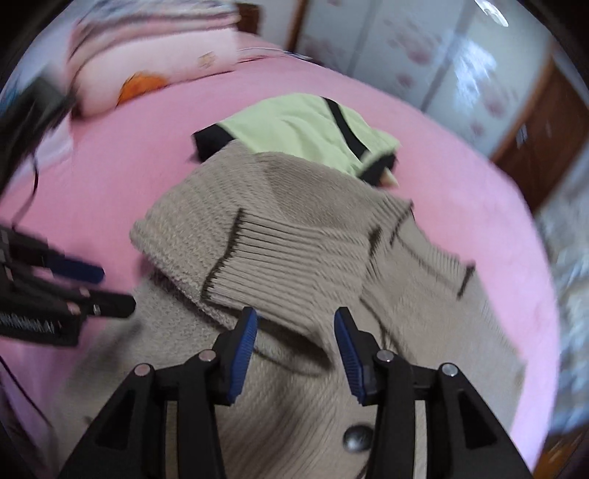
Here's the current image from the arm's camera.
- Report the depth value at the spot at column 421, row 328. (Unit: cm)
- 20.7 cm
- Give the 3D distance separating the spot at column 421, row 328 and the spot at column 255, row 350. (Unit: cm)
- 17.3 cm
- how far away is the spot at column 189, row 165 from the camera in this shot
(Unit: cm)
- 28.0 cm
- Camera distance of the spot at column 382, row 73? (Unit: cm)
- 124.0 cm
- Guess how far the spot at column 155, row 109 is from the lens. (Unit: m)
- 0.364 m
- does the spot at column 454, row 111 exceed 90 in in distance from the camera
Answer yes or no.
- no
